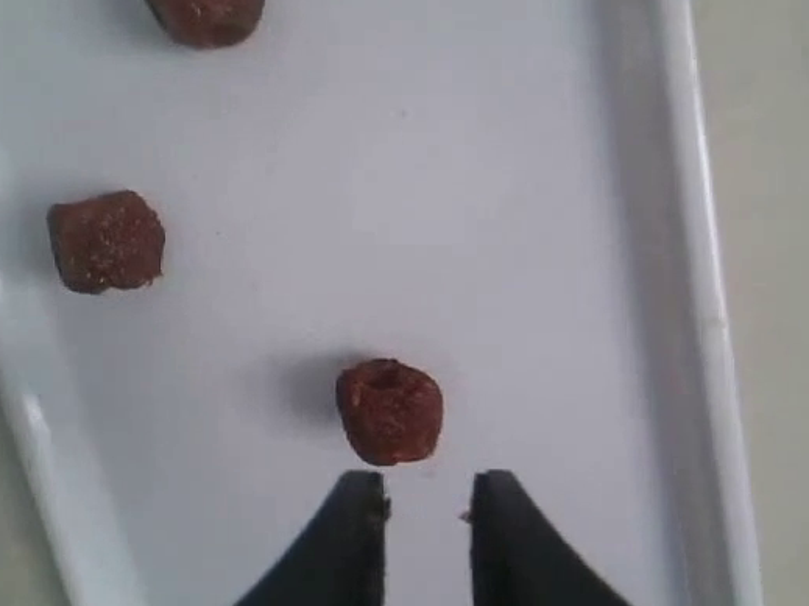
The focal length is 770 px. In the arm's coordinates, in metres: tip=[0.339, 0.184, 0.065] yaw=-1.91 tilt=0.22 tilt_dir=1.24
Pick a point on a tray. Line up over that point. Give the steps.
Tray: pixel (552, 204)
Going straight down, the gripper lands at: (495, 347)
Offset right in the picture ≈ 0.011 m
Offset up in the picture ≈ 0.036 m
Picture right, in the arm's axes = (cos(yaw), sin(yaw)) = (cos(-1.91), sin(-1.91)) = (-0.333, -0.943)
Picture up, in the arm's axes = (-sin(yaw), cos(yaw)) = (0.943, -0.333)
Move = offset right × picture right + offset up × picture up = 0.011 × (-0.333, -0.943) + 0.036 × (0.943, -0.333) = (0.030, -0.022) m
Target = tip + move = (0.339, 0.184) + (0.030, -0.022) = (0.369, 0.162) m
Distance to move = √(0.030² + (-0.022)²) = 0.037 m
Lined up before the move (within 0.02 m)? 0.037 ≥ 0.02, so no
